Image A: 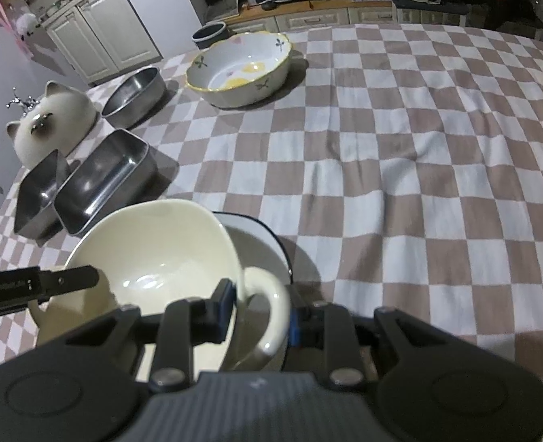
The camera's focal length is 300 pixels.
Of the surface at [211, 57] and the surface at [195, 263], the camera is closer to the surface at [195, 263].
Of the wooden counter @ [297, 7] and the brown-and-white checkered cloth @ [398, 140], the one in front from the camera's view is the brown-and-white checkered cloth.
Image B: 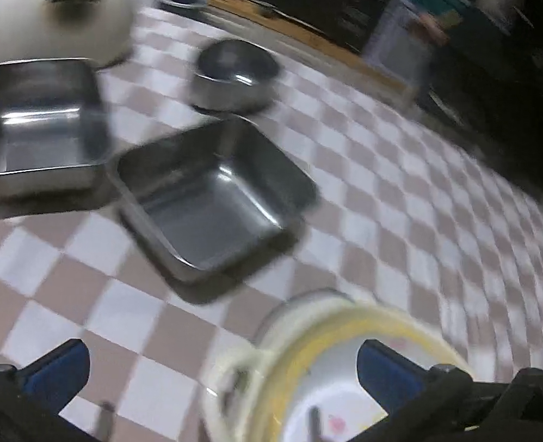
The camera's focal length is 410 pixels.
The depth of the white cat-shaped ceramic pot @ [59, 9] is 280 mm.
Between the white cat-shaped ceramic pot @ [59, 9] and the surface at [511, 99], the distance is 1900 mm.
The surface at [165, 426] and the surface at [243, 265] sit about 123 mm from each other.
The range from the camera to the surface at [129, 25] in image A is 1672 mm.
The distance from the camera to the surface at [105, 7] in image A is 1496 mm.
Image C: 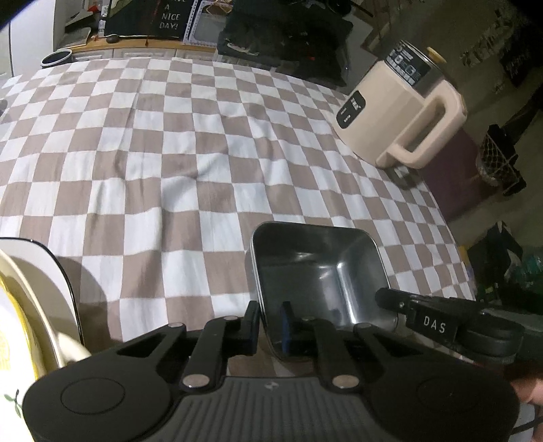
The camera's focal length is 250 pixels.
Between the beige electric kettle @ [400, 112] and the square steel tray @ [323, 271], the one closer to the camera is the square steel tray.
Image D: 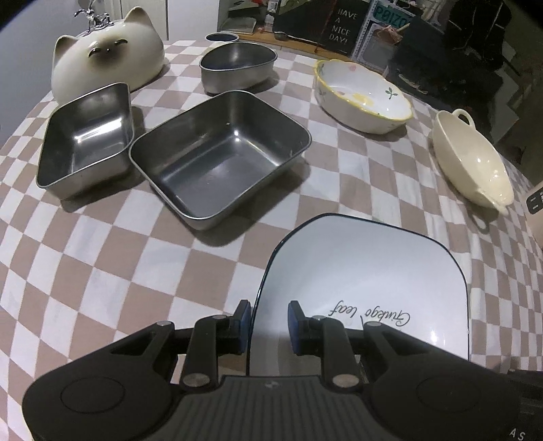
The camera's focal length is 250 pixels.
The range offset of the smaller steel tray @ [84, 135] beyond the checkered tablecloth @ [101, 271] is 47 mm.
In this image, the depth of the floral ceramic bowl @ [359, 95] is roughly 308 mm.
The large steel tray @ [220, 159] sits 223 mm from the camera.
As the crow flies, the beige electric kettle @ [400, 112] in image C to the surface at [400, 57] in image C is 86 mm.
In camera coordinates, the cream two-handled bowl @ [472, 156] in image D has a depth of 313 mm.
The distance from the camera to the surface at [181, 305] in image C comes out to 179 mm.
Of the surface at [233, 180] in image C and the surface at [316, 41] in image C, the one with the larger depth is the surface at [316, 41] in image C.
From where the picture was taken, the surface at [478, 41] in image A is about 310 mm away.
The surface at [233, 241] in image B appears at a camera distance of 290 mm.
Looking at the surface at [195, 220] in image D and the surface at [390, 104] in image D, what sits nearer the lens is the surface at [195, 220] in image D.
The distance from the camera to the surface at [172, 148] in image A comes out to 335 mm.
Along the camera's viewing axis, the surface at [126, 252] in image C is 178 mm out.
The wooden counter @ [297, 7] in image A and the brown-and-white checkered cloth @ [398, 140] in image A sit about 1734 mm from each other.
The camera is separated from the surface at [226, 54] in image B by 404 mm.
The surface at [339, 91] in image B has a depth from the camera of 498 mm.
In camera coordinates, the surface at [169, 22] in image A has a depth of 1655 mm.
